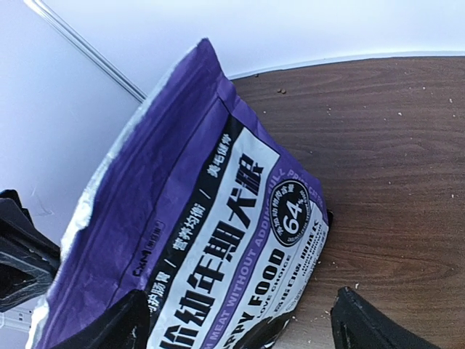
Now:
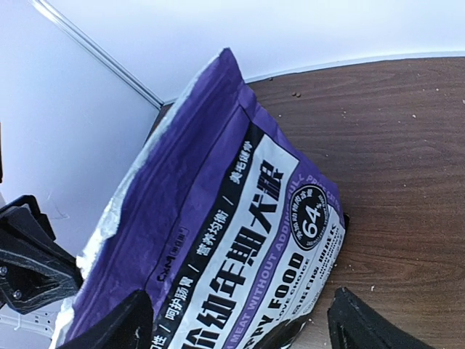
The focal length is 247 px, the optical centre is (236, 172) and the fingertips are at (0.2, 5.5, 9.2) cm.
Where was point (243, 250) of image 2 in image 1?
[221, 245]
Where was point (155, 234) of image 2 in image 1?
[129, 227]
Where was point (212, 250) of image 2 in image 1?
[189, 245]
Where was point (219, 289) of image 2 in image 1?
[196, 285]
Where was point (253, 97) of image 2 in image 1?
[233, 89]
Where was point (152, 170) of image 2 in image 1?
[126, 161]
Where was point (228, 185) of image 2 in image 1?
[205, 178]
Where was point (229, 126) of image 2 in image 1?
[207, 118]
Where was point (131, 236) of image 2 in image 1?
[104, 228]
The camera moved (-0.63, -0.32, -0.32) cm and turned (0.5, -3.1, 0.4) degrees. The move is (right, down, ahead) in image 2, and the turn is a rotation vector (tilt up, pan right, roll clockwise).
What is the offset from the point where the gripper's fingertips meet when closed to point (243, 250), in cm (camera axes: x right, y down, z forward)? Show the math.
Match in image 1: (221, 245)
Lens distortion: small
With the camera's turn undone = (221, 245) rotated by (-0.5, 3.1, -0.4) degrees = (235, 247)
Shift in x = 235 − 243 = -8 px, too small to triangulate
Depth ≈ 17.8 cm
Right of the camera ≈ 0.5 cm
Down from the camera ≈ 5.8 cm
Offset = (right, down, depth) − fingertips = (0.5, 5.8, 17.8) − (0.2, 5.5, 9.2) = (0.3, 0.3, 8.6) cm
Would closing now pinch that exact spot? no
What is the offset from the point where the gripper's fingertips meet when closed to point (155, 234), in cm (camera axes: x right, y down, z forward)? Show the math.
Match in image 1: (129, 227)
Lens distortion: too large to triangulate
Depth ≈ 13.8 cm
Right of the camera ≈ -4.8 cm
Down from the camera ≈ 3.6 cm
Offset = (right, down, depth) − fingertips = (-4.8, 3.6, 13.8) − (0.2, 5.5, 9.2) = (-5.0, -1.9, 4.6) cm
Would closing now pinch that exact spot? no
